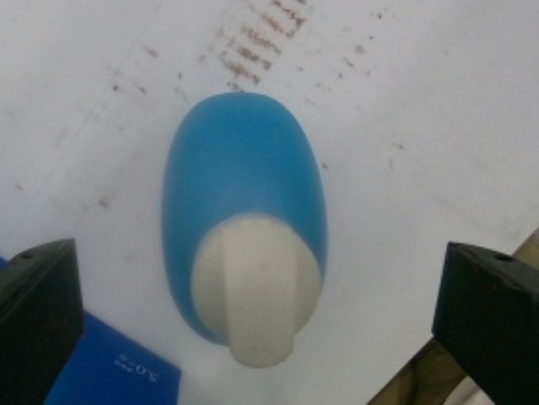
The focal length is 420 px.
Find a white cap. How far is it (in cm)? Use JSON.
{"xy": [256, 290], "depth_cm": 9.7}
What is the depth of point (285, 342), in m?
0.099
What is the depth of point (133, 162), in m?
0.283
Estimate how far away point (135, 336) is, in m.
0.316
